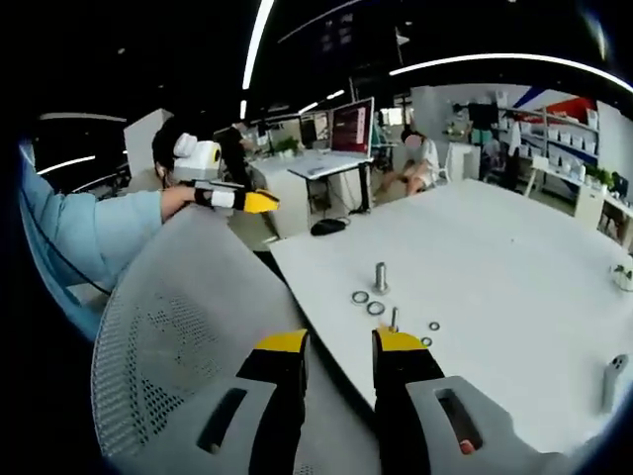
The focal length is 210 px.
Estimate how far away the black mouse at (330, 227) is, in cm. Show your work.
Real span ~ 10.5 cm
Edges: (312, 227), (345, 227)
Span in pixels = 345 - 312 = 33 px
Distance from the camera = focal length * real span / span in pixels = 210 * 10.5 / 33 = 66.8 cm
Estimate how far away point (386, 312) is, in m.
0.355
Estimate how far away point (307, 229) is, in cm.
244.7
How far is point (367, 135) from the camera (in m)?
0.717
